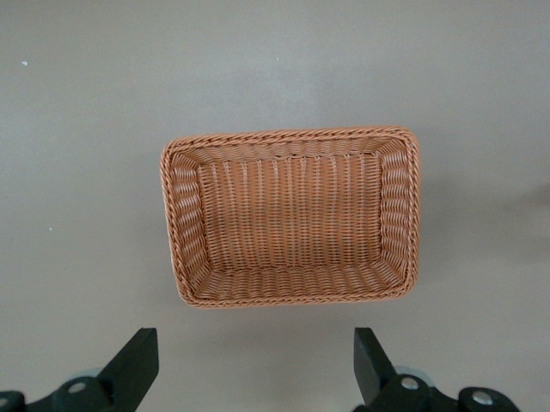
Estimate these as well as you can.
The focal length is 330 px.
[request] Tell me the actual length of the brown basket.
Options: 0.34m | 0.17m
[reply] 0.34m
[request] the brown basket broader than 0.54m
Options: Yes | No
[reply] No
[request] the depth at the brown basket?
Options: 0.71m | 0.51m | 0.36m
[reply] 0.51m
